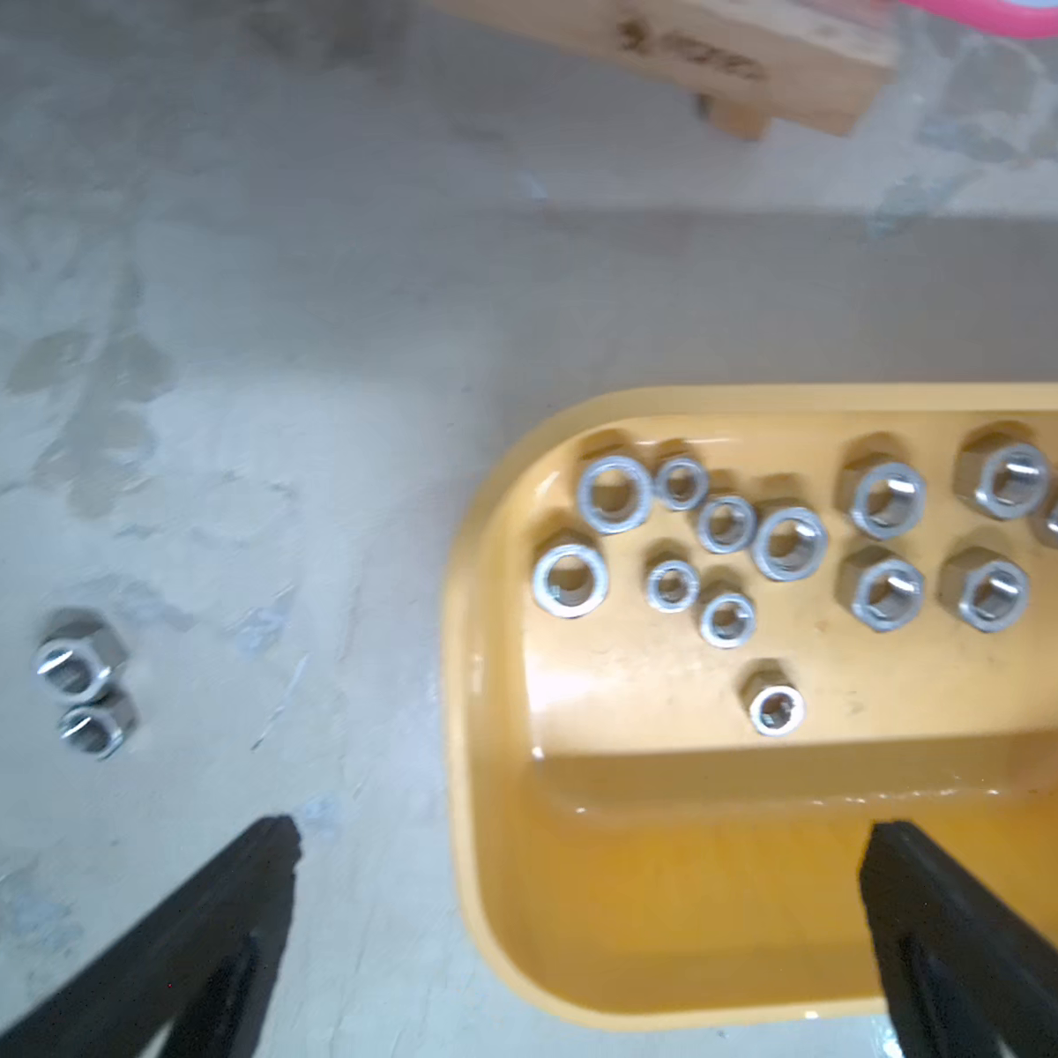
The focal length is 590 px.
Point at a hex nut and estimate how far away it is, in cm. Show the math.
Pixel: (883, 585)
Edges: (841, 569), (920, 612)
Apparent span = sqrt((920 - 841)^2 + (612 - 569)^2) = 90 px
True span ≈ 2.9 cm
Depth = focal length * true span / apparent span = 590 * 2.9 / 90 = 19.0 cm
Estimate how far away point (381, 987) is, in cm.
23.0
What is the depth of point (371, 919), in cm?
22.3
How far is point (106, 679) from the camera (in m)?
0.19
